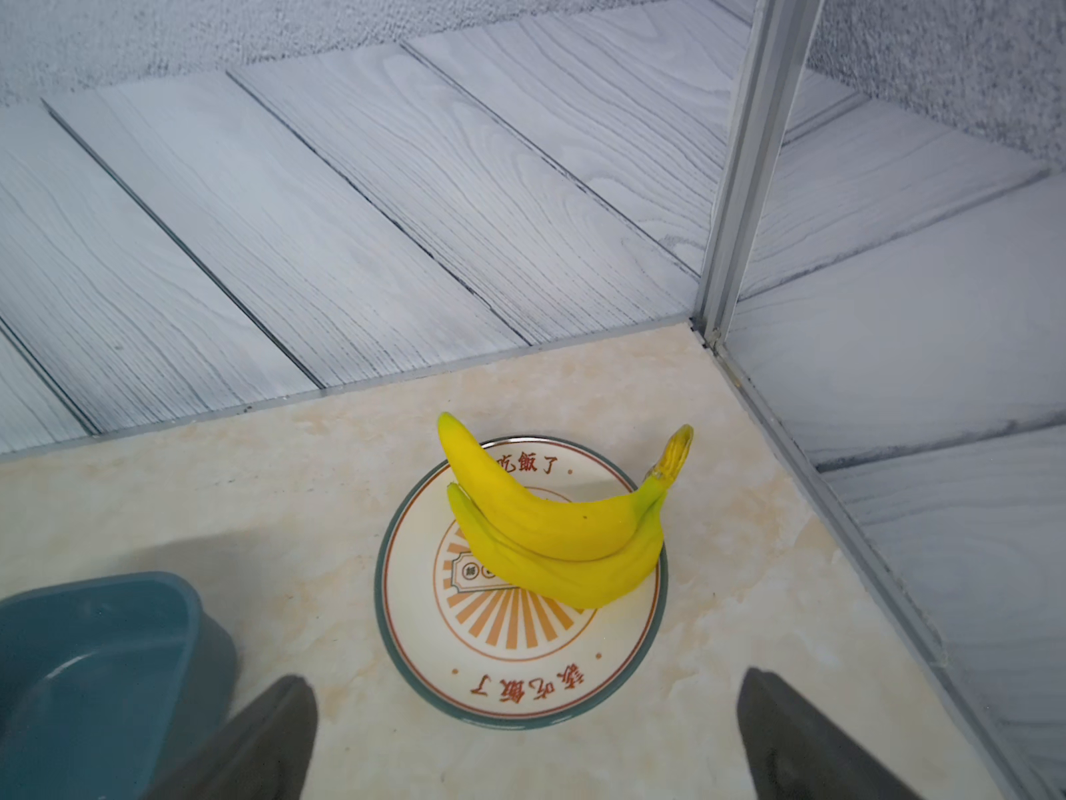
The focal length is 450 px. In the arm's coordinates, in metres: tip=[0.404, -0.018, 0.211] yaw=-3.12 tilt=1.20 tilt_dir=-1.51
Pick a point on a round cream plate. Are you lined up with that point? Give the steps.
Round cream plate: at (508, 664)
Where the gripper would land if lowered straight down: (565, 793)
Offset right in the image ~ -0.033 m
Offset up in the image ~ 0.058 m
Image right, in the arm's axes = (cos(yaw), sin(yaw)) = (cos(-3.12), sin(-3.12)) = (-1.000, -0.022)
Image up, in the arm's axes = (-sin(yaw), cos(yaw)) = (0.022, -1.000)
Move = offset right * image right + offset up * image up = -0.033 * (-1.000, -0.022) + 0.058 * (0.022, -1.000) = (0.034, -0.057) m
Goal = tip + move = (0.404, -0.018) + (0.034, -0.057) = (0.438, -0.075) m
Distance to move = sqrt(0.034**2 + (-0.057)**2) = 0.066 m
Lined up (within 0.02 m)? 0.066 >= 0.02, so no
